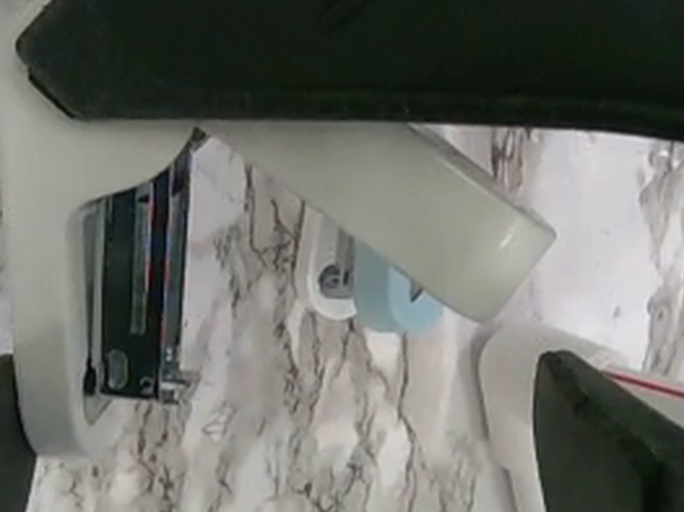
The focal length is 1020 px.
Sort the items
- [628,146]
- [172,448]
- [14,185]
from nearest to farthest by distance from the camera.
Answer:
[14,185] → [172,448] → [628,146]

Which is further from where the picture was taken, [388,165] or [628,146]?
[628,146]

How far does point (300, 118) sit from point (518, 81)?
25 millimetres

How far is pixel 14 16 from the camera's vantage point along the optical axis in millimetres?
241

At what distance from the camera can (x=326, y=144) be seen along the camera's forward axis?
0.13 m

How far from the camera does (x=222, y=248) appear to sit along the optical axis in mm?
288

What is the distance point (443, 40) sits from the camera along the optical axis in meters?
0.11

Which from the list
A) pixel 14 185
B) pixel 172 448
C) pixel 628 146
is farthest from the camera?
pixel 628 146

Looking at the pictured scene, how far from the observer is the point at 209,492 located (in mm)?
300

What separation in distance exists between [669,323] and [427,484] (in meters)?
0.14

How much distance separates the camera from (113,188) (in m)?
0.13

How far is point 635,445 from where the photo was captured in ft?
0.34

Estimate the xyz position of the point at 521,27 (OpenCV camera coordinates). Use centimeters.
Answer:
(1.9, -2.5, 10.9)

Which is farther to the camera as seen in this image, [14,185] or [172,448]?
[172,448]

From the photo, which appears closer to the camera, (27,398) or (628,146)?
(27,398)

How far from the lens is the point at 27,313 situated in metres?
0.13

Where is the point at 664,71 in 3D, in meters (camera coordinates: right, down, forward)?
(0.034, -0.020, 0.108)

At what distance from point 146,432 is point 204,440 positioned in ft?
0.06

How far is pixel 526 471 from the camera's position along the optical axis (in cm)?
35.5

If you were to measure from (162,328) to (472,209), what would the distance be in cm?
5.1

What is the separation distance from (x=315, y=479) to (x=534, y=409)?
0.609 ft

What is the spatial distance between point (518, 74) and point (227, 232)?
0.606 ft

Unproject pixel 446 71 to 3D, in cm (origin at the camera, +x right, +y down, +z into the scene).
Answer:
(1.1, -2.0, 11.3)
